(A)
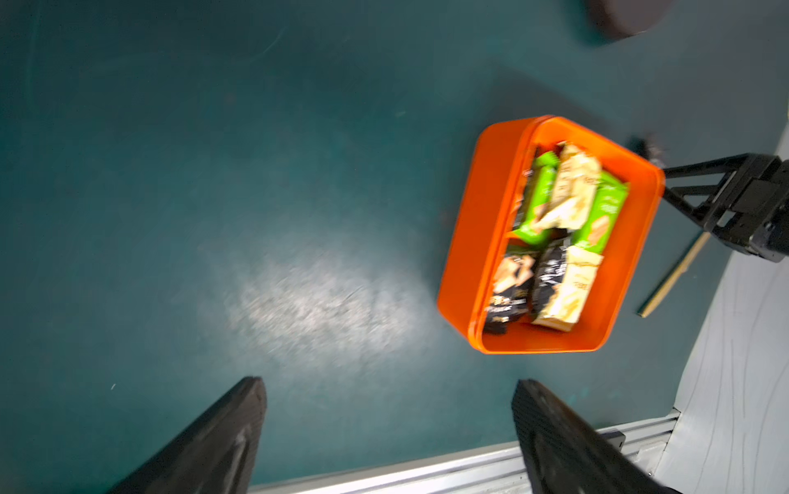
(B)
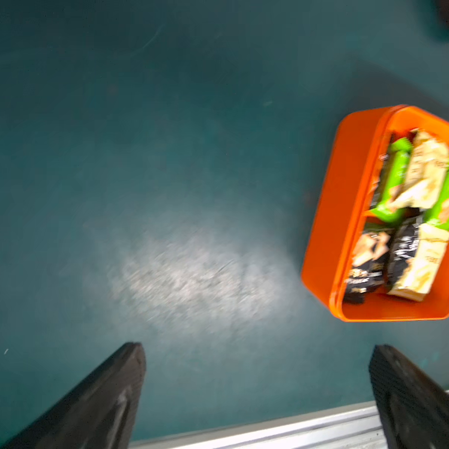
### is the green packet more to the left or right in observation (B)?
right

